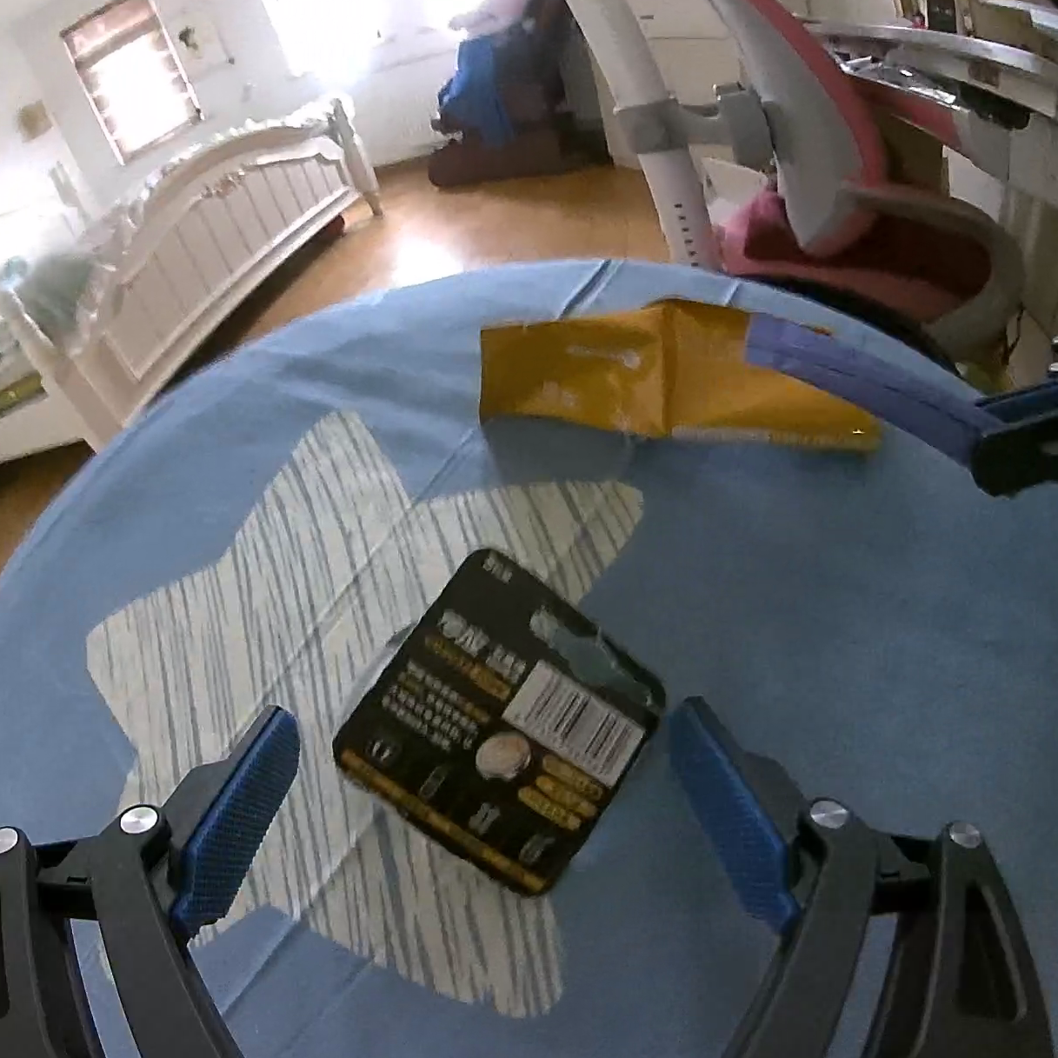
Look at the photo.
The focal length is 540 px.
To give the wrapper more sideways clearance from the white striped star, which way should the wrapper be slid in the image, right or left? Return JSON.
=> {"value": "right"}
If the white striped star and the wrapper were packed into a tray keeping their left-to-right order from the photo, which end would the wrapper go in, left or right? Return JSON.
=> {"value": "right"}
